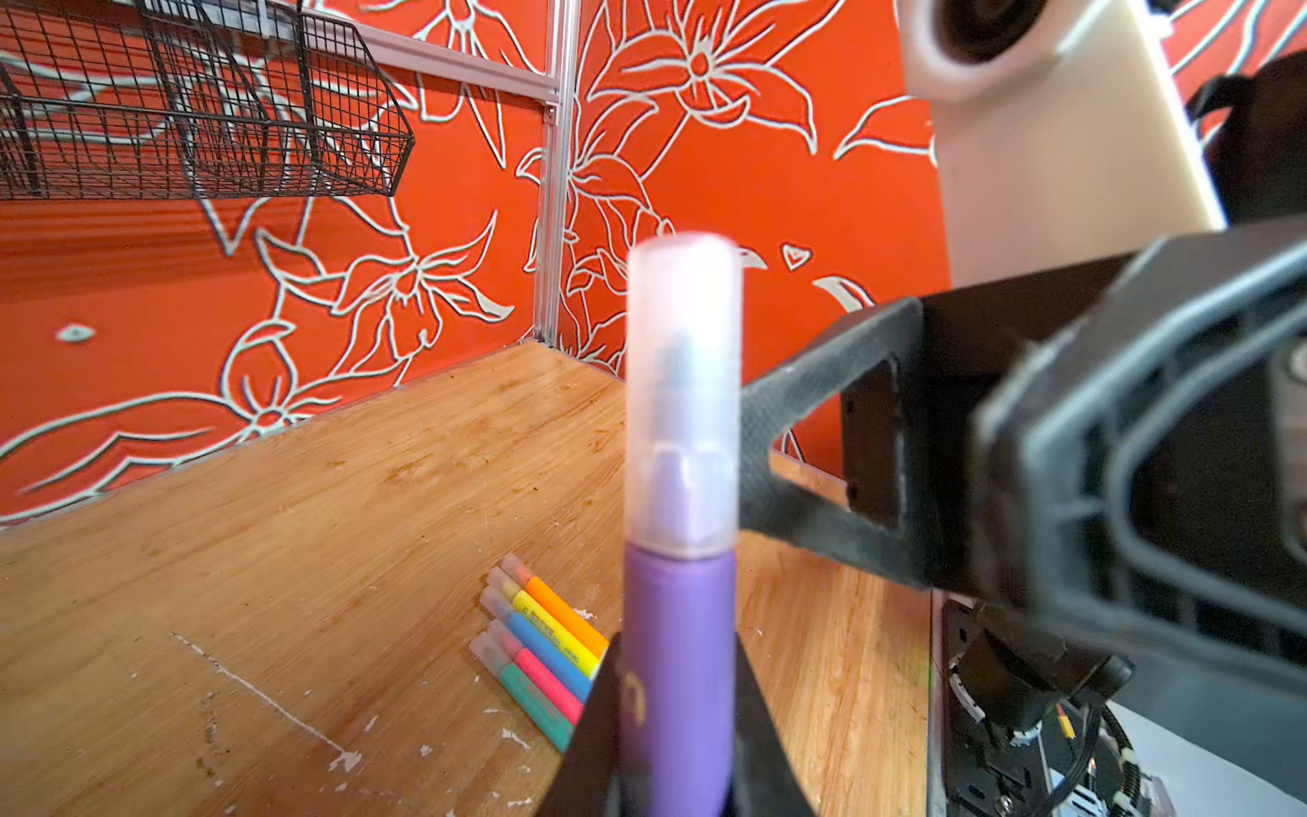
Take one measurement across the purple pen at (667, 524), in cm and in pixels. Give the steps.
Real size ≈ 1.4 cm
Edge pixels: (625, 524), (737, 526)
Size in the image = √((737 - 625)² + (526 - 524)²) = 112 px
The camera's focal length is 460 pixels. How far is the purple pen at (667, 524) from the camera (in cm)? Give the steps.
Distance from the camera = focal length · real size / size in the image = 460 · 1.4 / 112 = 5.8 cm
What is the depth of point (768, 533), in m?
0.079
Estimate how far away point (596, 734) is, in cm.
6.8
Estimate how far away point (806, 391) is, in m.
0.086
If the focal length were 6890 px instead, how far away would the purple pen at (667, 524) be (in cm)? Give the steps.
Distance from the camera = focal length · real size / size in the image = 6890 · 1.4 / 112 = 86.1 cm
